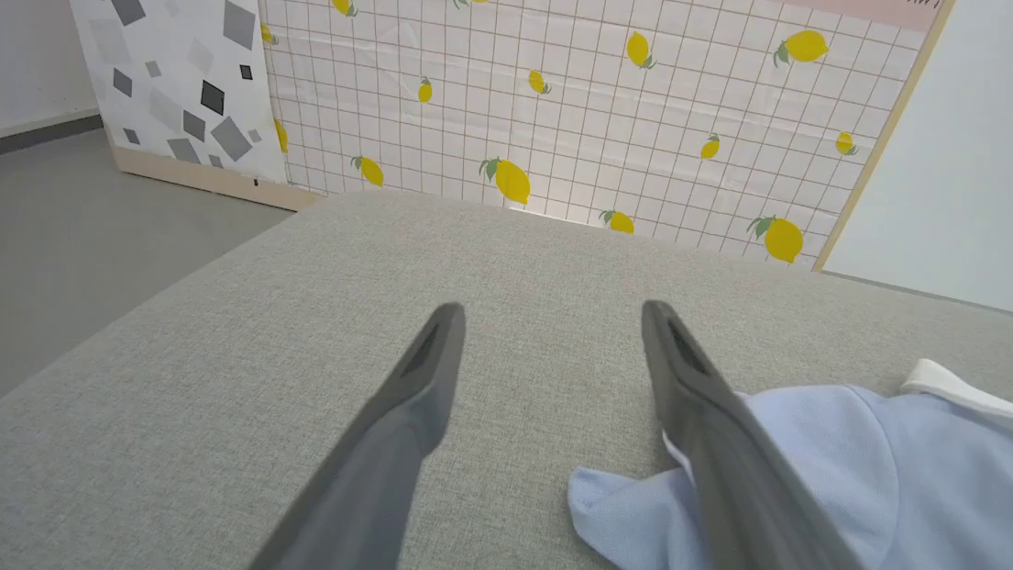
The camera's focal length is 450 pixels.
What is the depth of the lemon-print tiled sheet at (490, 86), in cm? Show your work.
True span ≈ 122.9 cm
Edge pixels: (266, 51), (873, 146)
Span in pixels = √((873 − 266)² + (146 − 51)²) = 614 px
Depth = focal length × true span ÷ span in pixels = 450 × 122.9 ÷ 614 = 90.1 cm
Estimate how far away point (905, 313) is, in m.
0.398
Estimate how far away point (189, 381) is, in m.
0.239
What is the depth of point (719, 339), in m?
0.314
